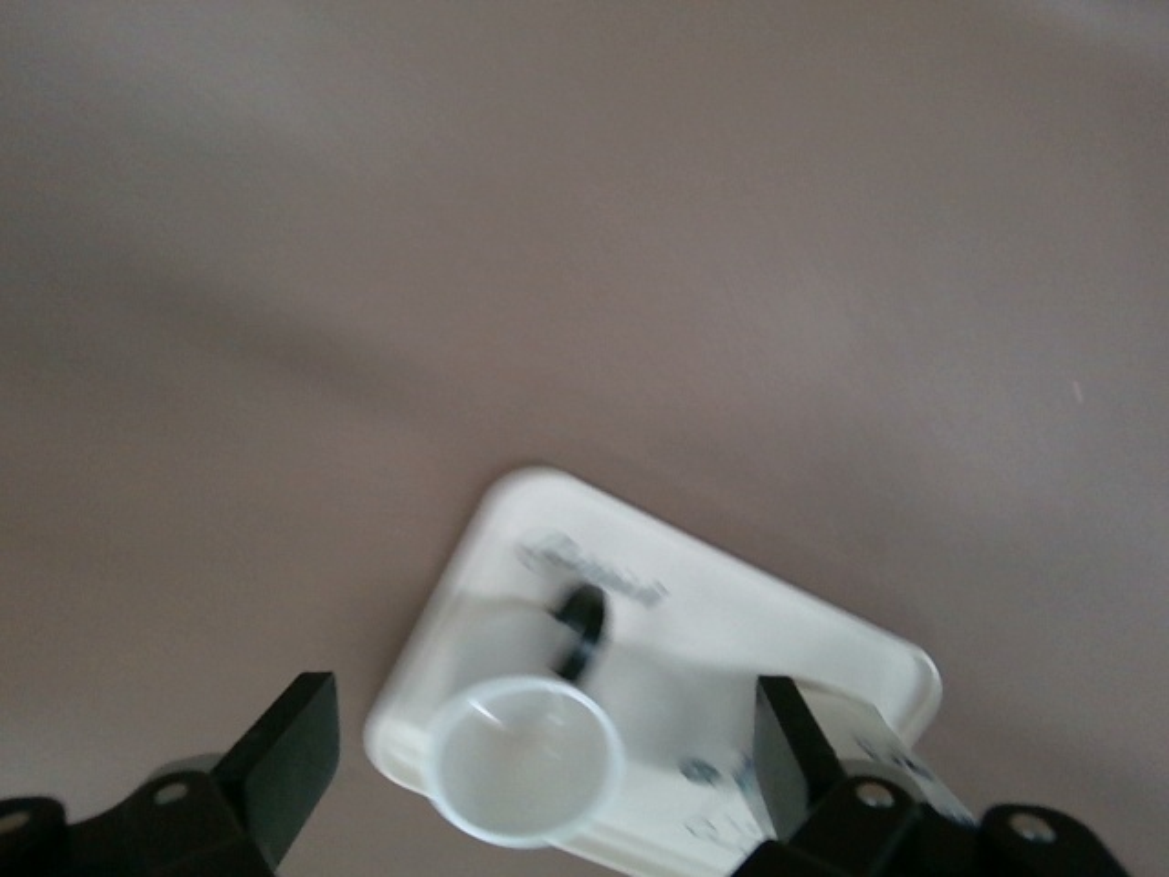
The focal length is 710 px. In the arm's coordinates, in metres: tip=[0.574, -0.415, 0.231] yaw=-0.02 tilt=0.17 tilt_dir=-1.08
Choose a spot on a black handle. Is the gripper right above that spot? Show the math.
Black handle: at (581, 611)
Where the gripper would land: (536, 461)
Error right in the picture ≈ 0.023 m
Error up in the picture ≈ -0.088 m
Picture right, in the arm's axes = (cos(yaw), sin(yaw)) = (cos(-0.02), sin(-0.02)) = (1.000, -0.020)
Picture up, in the arm's axes = (-sin(yaw), cos(yaw)) = (0.020, 1.000)
Move = error right × picture right + error up × picture up = 0.023 × (1.000, -0.020) + (-0.088) × (0.020, 1.000) = (0.021, -0.088) m
Goal = tip + move = (0.574, -0.415) + (0.021, -0.088) = (0.595, -0.503) m
Length of the move = √(0.021² + (-0.088)²) = 0.090 m
Lined up (within 0.02 m)? 0.090 ≥ 0.02, so no
